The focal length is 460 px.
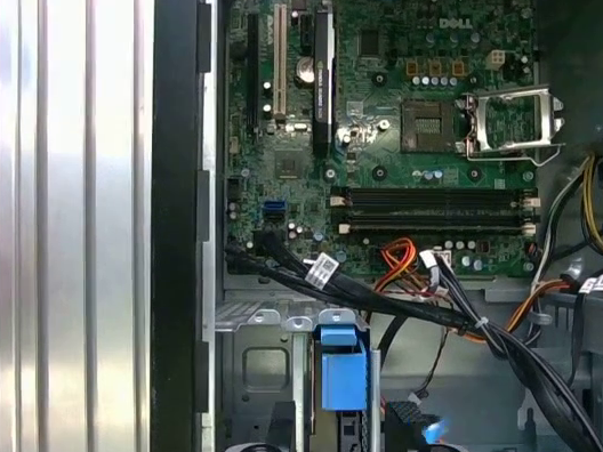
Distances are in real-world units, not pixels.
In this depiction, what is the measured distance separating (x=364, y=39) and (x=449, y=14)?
0.233 feet

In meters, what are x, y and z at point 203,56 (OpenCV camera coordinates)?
(-0.044, -0.076, 0.208)

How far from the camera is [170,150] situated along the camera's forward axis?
200 millimetres

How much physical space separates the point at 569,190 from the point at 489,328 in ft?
0.455

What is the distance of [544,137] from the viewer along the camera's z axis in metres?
0.333

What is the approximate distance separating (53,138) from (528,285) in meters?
0.406

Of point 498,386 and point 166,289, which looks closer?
point 166,289

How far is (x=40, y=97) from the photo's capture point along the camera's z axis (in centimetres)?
38.2

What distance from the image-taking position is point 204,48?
0.208m

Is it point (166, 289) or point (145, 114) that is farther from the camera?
point (145, 114)

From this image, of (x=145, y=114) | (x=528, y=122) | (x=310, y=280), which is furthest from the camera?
(x=145, y=114)

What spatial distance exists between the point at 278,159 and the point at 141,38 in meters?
0.160

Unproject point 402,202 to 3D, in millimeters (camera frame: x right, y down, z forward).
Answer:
(78, -18, 347)

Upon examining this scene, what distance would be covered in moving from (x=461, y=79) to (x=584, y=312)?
19.7cm

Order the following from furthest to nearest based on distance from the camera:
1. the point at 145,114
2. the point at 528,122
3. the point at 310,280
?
the point at 145,114, the point at 528,122, the point at 310,280

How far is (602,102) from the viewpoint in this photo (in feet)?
0.947

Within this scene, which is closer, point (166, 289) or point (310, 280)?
point (166, 289)

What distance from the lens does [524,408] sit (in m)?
0.302

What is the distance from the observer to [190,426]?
192 mm

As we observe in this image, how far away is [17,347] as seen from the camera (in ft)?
1.213

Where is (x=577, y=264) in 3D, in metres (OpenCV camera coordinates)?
(0.224, 0.031, 0.359)

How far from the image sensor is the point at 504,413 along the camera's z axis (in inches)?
14.17

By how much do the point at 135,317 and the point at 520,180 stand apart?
0.330 m
